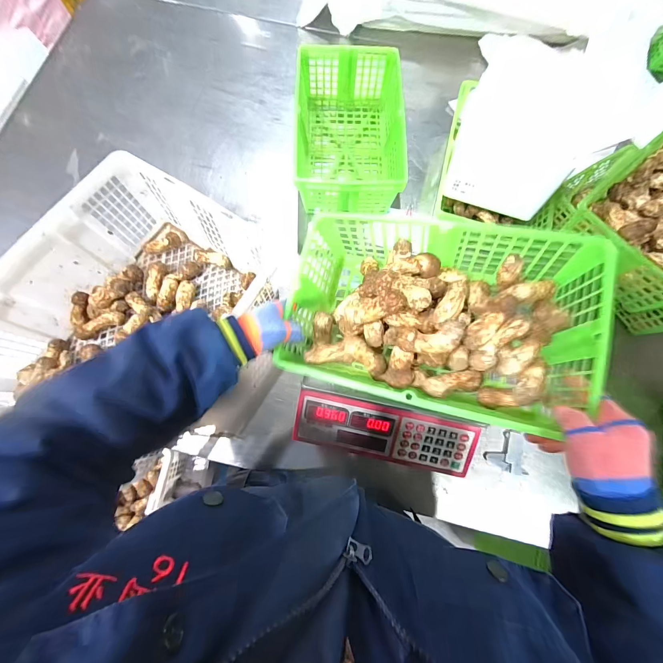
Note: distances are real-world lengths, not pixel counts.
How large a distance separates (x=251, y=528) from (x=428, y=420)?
1.209ft

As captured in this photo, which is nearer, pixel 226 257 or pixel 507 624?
pixel 507 624

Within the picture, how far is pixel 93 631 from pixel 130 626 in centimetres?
1.1

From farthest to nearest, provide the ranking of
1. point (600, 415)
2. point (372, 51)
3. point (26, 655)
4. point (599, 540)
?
1. point (372, 51)
2. point (600, 415)
3. point (599, 540)
4. point (26, 655)

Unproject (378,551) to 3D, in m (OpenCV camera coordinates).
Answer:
(0.035, 0.162, 0.229)

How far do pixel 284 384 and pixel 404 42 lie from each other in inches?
36.88

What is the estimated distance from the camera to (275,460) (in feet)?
1.848

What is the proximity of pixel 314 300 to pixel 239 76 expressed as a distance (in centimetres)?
70.4

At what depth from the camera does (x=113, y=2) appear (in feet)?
2.728

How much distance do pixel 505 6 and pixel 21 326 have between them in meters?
1.282

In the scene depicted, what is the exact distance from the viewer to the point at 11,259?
1.551ft

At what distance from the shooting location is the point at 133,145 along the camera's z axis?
0.705 m

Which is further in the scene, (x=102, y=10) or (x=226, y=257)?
(x=102, y=10)

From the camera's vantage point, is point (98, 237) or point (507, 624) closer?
point (507, 624)

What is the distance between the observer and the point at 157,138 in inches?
28.36

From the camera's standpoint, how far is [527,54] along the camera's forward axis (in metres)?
0.772

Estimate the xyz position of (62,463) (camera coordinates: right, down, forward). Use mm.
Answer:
(-206, 101, 238)

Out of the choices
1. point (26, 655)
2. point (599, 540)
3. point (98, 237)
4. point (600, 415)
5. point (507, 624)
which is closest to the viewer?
point (26, 655)

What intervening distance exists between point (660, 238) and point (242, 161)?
0.800m

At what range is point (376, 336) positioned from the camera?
1.306ft

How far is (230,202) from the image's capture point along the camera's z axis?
0.693 metres

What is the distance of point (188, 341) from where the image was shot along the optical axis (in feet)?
1.029

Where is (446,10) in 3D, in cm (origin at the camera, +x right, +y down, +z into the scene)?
(28.5, -80.0, 77.6)
